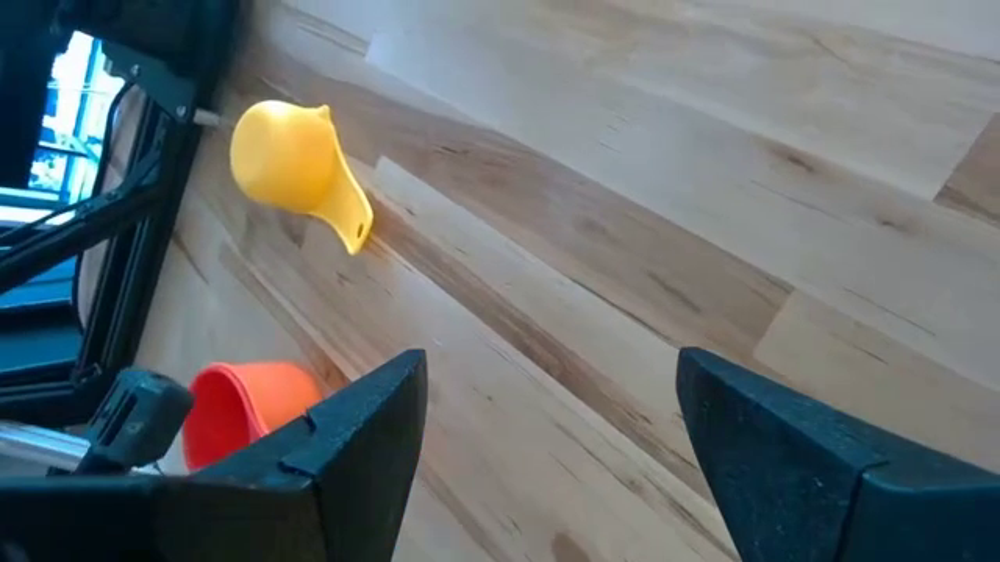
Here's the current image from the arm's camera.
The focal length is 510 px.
1. Rotate the picture 90 degrees anticlockwise: which edge, top or bottom, is the orange cup at (255,395) now closer to?
bottom
2. In a coordinate system for this image where y increases upward, would the orange cup at (255,395) get a higher y value than the yellow cup at (292,174)?
no
